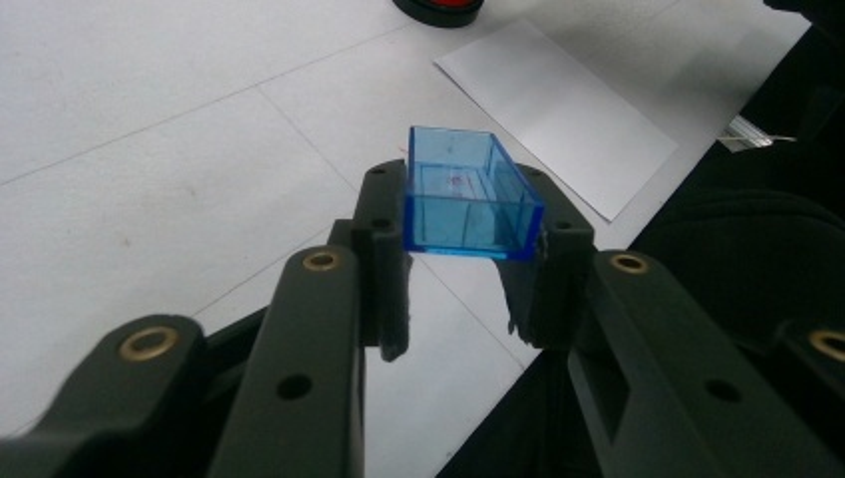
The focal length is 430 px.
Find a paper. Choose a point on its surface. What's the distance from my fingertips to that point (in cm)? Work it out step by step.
Where the fingertips would meet: at (441, 220), depth ≈ 10.8 cm
Paper: at (600, 144), depth ≈ 28.0 cm
Forward = object depth − fingertip depth = 28.0 − 10.8 = 17.2 cm
Right of the fingertips ≈ 11.1 cm
Down from the fingertips ≈ -5.7 cm
Distance = √(forward² + right² + down²) = √(17.2² + 11.1² + (-5.7)²) = 21.2 cm
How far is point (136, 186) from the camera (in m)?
0.19
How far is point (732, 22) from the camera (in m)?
0.42
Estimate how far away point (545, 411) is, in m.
0.19
